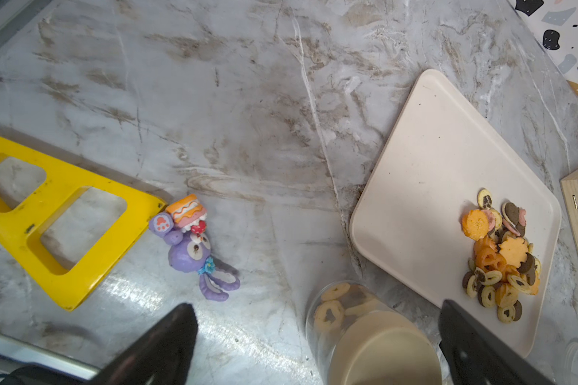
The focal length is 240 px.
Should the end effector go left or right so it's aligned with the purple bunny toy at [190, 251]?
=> Pretty sure it's left.
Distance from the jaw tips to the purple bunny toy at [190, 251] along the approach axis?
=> 8.9 centimeters more.
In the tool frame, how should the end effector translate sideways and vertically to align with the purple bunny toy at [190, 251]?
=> Move 10.4 centimeters left and 5.3 centimeters down.
